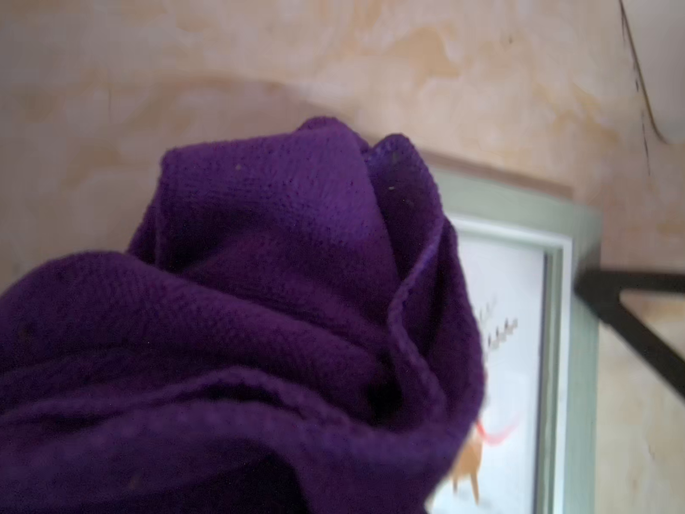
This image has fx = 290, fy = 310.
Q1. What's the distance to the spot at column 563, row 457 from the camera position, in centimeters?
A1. 14.0 cm.

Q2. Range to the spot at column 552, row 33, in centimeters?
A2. 16.2 cm.

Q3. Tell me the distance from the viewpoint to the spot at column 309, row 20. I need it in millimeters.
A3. 126 mm.

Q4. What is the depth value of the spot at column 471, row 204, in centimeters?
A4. 13.6 cm.

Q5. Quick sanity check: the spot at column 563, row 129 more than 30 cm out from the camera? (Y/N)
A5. N.

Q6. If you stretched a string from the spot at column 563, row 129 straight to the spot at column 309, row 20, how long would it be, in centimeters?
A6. 15.1 cm.

